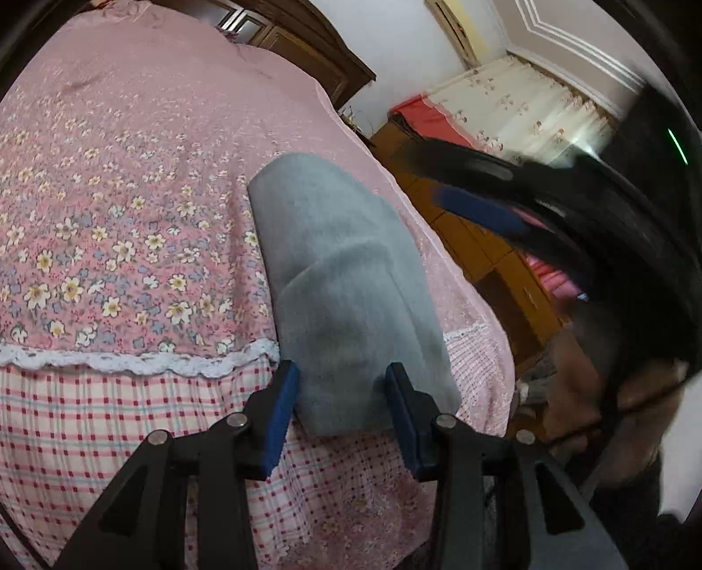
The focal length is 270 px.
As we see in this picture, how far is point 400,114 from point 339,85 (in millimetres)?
680

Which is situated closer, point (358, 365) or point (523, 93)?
point (358, 365)

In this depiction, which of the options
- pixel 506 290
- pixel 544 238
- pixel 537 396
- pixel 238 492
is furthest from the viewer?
pixel 506 290

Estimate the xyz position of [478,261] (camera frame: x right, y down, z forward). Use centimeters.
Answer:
(86.3, -16.5, 169.7)

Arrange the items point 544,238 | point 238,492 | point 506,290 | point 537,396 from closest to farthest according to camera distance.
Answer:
point 238,492 → point 544,238 → point 537,396 → point 506,290

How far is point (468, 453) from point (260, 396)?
0.078 metres

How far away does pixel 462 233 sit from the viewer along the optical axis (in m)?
1.792

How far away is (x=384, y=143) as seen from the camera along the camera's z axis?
2.278 m

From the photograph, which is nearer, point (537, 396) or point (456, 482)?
point (456, 482)

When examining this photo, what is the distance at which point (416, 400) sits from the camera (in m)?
0.099

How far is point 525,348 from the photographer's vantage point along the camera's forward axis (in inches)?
57.39

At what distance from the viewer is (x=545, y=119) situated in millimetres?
1582

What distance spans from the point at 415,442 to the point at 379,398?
4.3 centimetres

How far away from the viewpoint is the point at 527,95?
1.646 m

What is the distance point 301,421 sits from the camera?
4.85 inches

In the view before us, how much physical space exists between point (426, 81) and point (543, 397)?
2.685 m

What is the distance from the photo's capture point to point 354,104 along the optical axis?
79.77 inches

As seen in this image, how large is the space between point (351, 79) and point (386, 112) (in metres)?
0.559

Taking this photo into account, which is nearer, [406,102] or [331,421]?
[331,421]

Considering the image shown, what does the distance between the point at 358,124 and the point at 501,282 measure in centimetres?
185.3

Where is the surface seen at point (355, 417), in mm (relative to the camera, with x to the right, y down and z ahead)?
(3, 63, 118)

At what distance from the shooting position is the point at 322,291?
133mm

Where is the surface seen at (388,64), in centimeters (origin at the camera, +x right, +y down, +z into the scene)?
(33.5, -191.5, 175.9)
